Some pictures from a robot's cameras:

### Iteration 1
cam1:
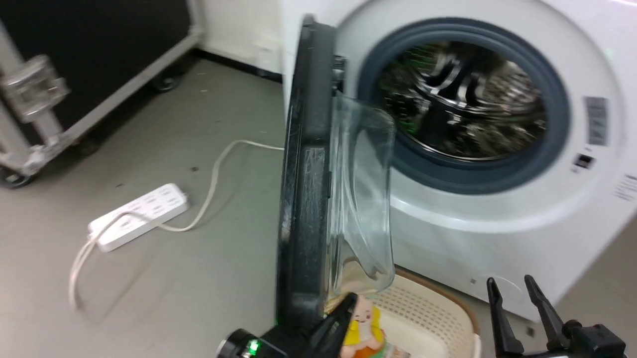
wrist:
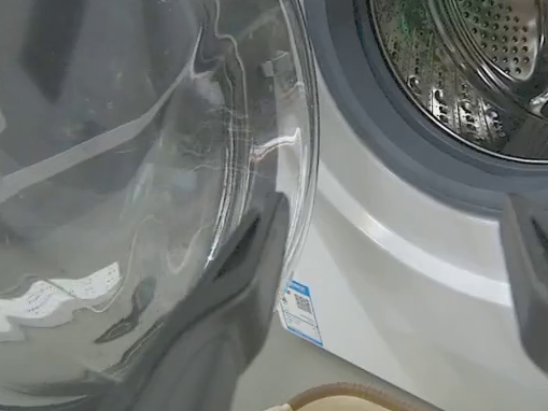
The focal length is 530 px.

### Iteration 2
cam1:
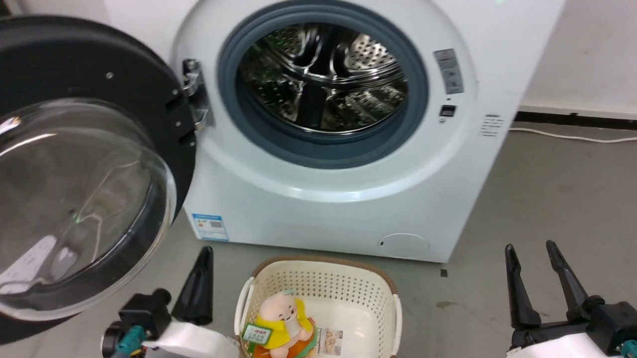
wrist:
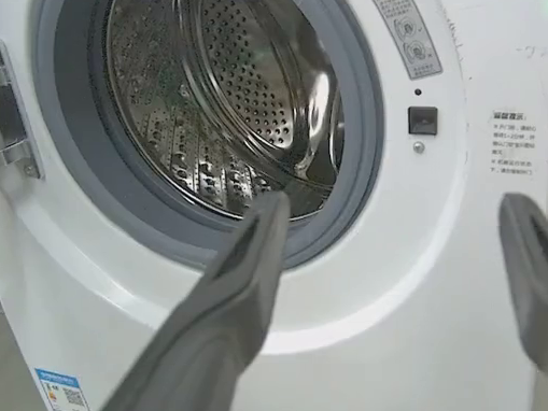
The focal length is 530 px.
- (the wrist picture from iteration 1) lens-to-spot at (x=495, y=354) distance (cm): 49
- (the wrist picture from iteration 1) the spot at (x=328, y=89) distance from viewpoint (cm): 50
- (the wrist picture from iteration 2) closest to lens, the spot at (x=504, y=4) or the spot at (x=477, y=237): spot at (x=504, y=4)
